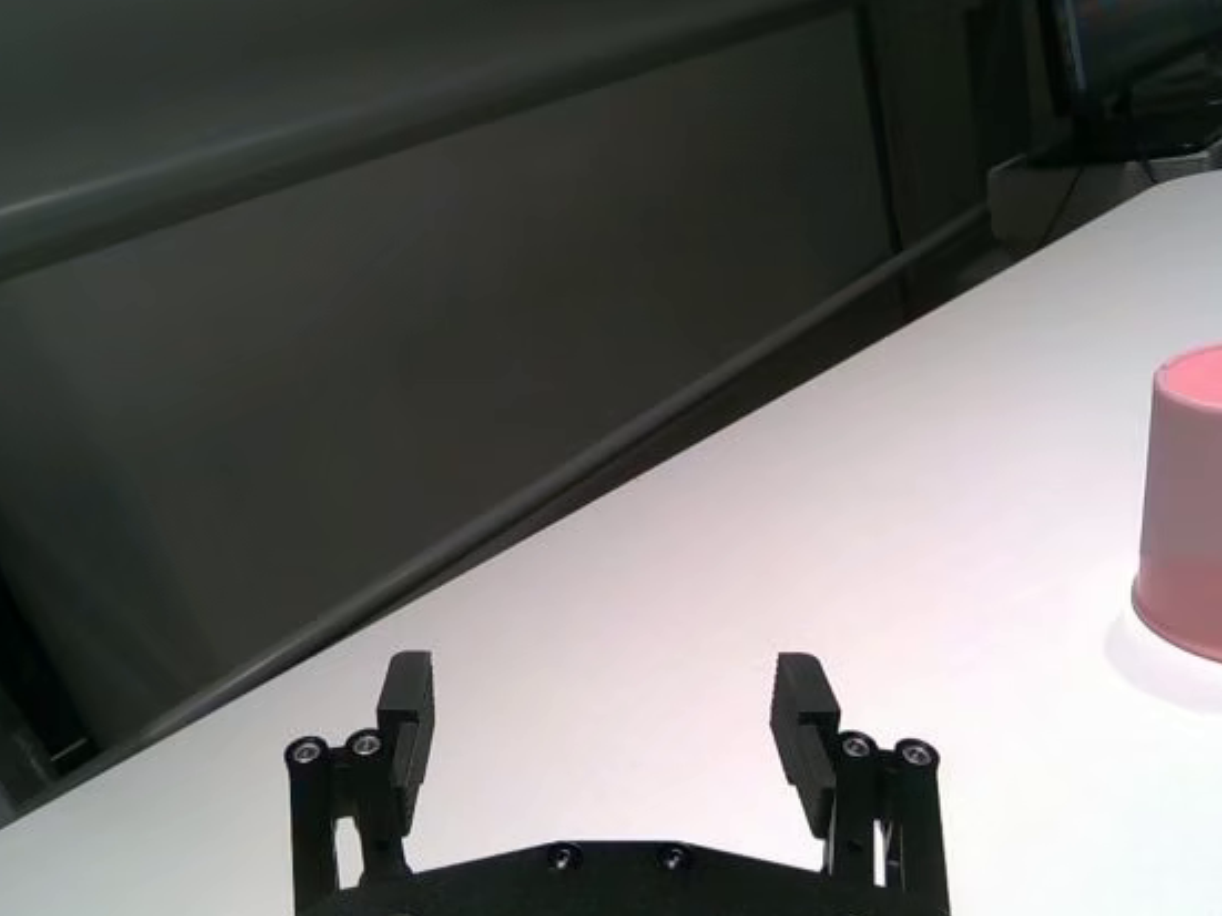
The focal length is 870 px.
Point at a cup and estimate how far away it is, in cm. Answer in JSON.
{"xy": [1214, 497], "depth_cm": 24.0}
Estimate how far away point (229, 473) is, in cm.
79.9
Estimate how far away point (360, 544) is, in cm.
89.4
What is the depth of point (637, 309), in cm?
110.6
